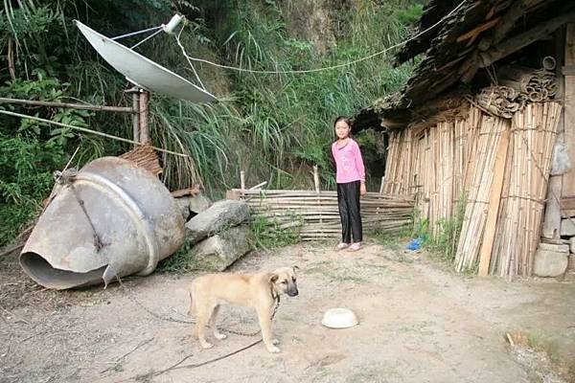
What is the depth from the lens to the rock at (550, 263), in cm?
460.5
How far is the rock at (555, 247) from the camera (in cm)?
463.7
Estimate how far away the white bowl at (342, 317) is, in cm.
353.9
